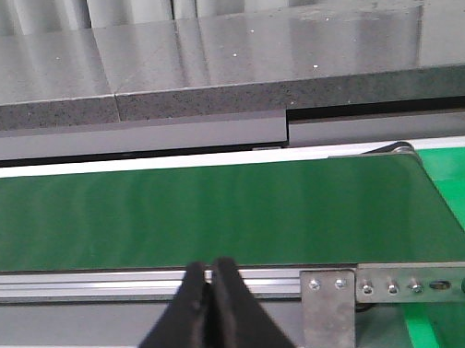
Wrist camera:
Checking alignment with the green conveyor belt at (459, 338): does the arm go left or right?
Right.
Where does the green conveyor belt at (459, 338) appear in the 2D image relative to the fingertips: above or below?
Below.
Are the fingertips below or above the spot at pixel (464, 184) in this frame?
Below.
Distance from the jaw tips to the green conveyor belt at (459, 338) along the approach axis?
About 15.2 centimetres.
